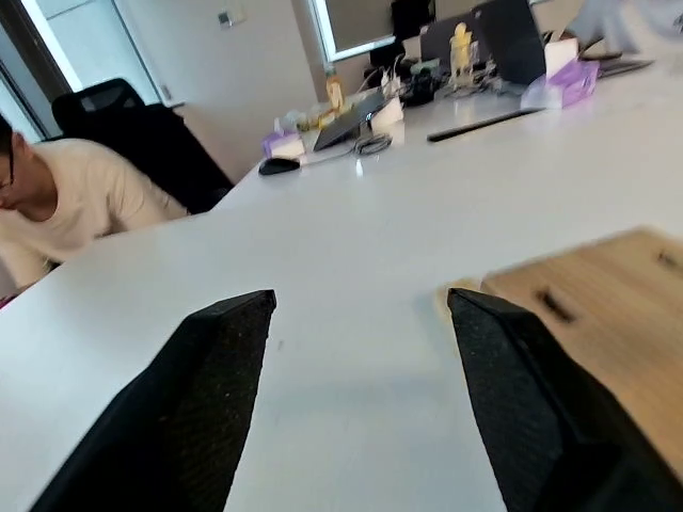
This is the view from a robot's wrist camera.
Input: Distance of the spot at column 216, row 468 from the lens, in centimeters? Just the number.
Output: 6.6
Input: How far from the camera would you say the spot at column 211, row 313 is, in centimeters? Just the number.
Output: 7.4
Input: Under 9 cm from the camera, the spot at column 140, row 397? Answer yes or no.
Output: Yes
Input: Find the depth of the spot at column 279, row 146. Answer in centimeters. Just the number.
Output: 91.1
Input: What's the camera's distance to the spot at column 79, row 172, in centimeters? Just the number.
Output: 92.7
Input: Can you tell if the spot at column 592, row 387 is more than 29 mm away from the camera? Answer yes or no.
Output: Yes
